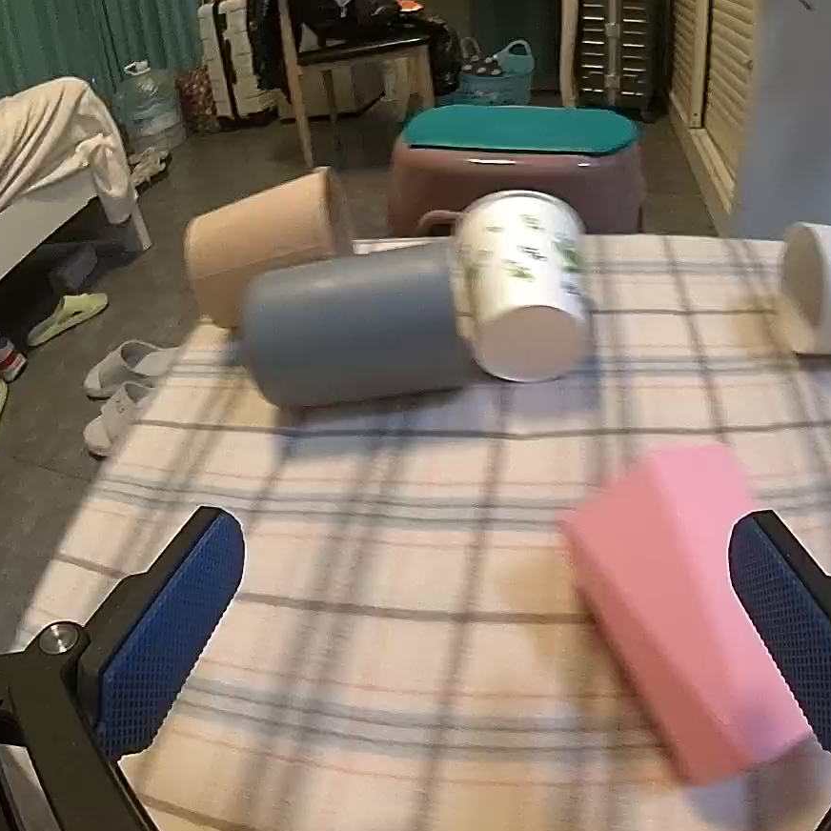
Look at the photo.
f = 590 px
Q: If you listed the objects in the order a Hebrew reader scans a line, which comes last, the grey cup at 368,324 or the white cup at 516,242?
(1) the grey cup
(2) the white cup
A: 1
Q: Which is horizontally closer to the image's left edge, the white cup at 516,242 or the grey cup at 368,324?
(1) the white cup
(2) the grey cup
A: 2
